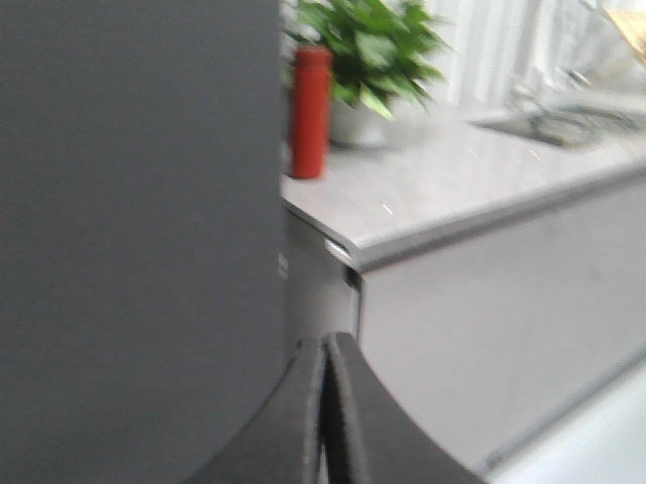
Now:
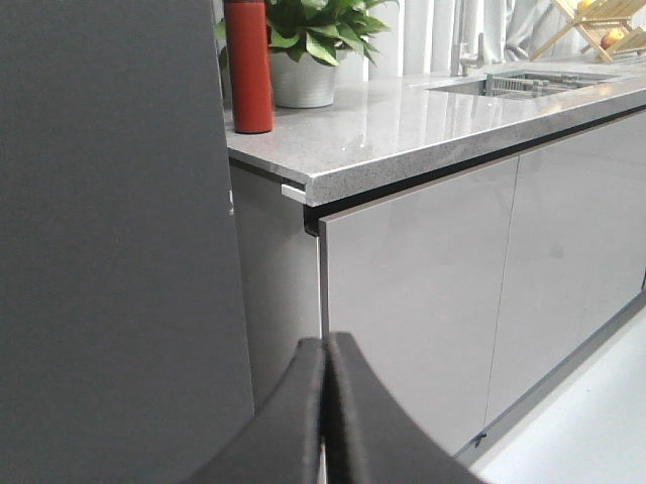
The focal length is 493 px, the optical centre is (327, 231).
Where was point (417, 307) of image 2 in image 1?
[445, 349]
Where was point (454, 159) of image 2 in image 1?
[491, 220]
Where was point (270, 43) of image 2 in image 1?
[329, 93]
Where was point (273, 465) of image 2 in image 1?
on the gripper
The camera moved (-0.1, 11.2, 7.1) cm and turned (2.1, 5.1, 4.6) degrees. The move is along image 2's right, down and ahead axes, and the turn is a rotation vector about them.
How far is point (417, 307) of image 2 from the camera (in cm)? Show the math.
Match in image 1: (445, 349)
Lens distortion: small
With the camera's turn undone = (445, 349) rotated by (-2.1, -5.1, -4.6) degrees = (410, 358)
Parallax in y = 358 - 307 = 51 px
Pixels from centre = 358 - 231 = 127 px
Depth = (focal length * move down - pixels from centre * move ahead) / parallax = (493 * 11.2 - 127 * 7.1) / 51 = (5521.6 - 901.7) / 51 = 4619.9 / 51 = 90.6 cm
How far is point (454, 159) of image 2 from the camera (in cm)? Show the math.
Match in image 1: (491, 220)
Lens distortion: small
With the camera's turn undone = (491, 220) rotated by (-2.1, -5.1, -4.6) degrees = (443, 227)
Parallax in y = 227 - 159 = 68 px
Pixels from centre = 227 - 231 = -4 px
Depth = (focal length * move down - pixels from centre * move ahead) / parallax = (493 * 11.2 - (-4) * 7.1) / 68 = (5521.6 - (-28.4)) / 68 = 5550 / 68 = 81.6 cm
